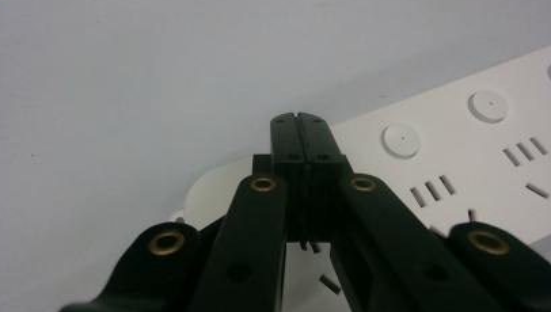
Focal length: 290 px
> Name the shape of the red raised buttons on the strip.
They're round, but white rather than red.
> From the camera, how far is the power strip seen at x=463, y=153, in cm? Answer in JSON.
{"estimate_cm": 11.7}
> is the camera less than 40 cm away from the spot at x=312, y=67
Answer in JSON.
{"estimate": true}
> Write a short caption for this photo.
Black gripper above a slotted white strip
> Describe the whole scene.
A black robotic gripper with brass-coloured rings at its joints reaches in from the bottom of the view, its fingers close together. Beyond and beneath it, a long white strip with a rounded end, raised round discs and dark slots lies diagonally on a plain pale grey surface.
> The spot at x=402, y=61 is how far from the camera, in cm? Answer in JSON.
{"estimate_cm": 17.7}
